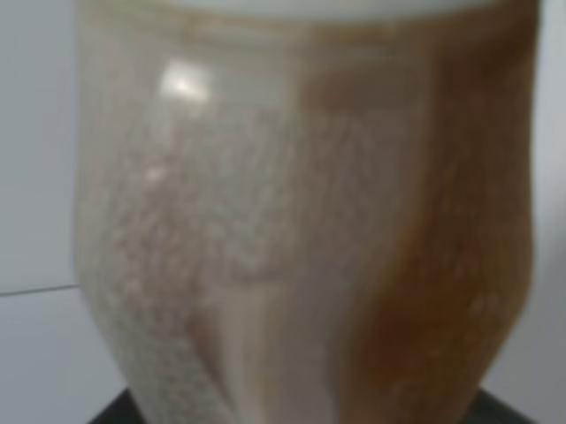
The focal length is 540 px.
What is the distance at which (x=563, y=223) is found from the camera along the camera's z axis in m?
0.174
